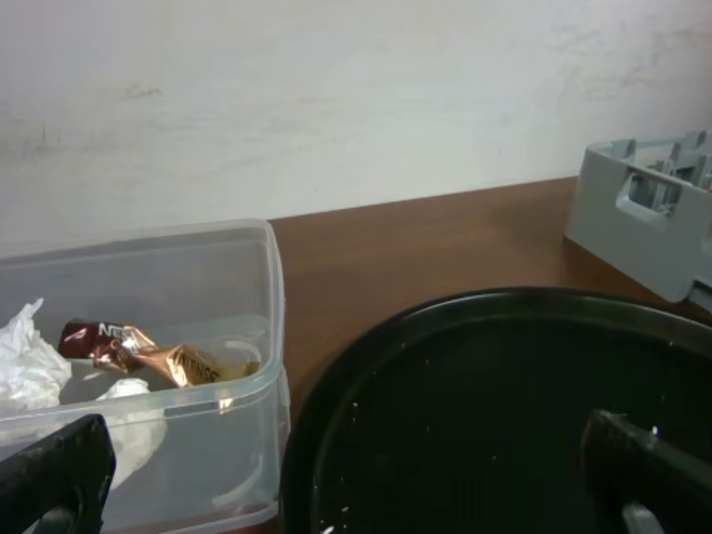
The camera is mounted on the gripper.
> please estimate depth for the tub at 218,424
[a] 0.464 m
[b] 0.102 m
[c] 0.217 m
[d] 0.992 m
c
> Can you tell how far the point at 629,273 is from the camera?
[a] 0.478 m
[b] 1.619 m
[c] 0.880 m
a
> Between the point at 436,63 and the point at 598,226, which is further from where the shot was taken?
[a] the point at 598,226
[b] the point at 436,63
b
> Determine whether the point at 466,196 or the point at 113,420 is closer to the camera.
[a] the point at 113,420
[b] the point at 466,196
a
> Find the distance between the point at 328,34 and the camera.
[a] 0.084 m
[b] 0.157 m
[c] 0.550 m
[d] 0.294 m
c
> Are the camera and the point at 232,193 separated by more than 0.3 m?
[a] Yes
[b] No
a
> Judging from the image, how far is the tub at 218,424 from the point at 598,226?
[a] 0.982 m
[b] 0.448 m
b
